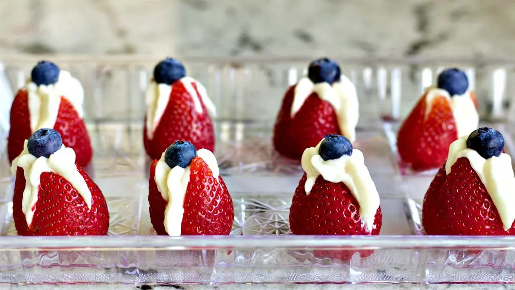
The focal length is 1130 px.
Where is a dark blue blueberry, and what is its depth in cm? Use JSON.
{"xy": [486, 141], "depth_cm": 47.6}
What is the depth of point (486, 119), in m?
0.63
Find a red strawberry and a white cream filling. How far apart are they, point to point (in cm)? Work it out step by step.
Red strawberry: pixel (61, 208), depth ~ 47.8 cm
White cream filling: pixel (345, 175), depth ~ 47.5 cm
Gap across the image ~ 12.1 cm
Depth gap = 47.8 - 47.5 = 0.3 cm
Straight-line distance = sqrt(gap across the image**2 + depth gap**2) = sqrt(12.1**2 + 0.3**2) = 12.1 cm
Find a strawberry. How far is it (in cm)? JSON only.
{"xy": [438, 121], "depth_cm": 55.5}
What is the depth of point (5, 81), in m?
0.62
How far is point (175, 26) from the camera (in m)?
0.72
